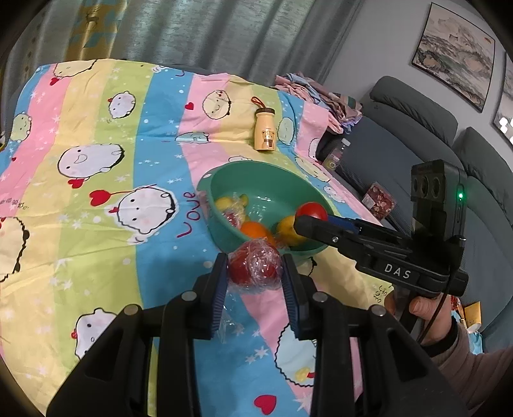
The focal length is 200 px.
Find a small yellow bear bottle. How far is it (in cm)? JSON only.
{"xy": [265, 130], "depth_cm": 57.4}
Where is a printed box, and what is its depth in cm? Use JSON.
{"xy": [380, 200], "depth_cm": 64.9}
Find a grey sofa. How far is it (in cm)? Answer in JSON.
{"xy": [417, 128], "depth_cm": 69.9}
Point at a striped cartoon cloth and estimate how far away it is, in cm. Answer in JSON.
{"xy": [96, 180], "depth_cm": 27.0}
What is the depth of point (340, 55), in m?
1.072
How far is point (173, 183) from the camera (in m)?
0.346
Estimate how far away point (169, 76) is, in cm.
42.1
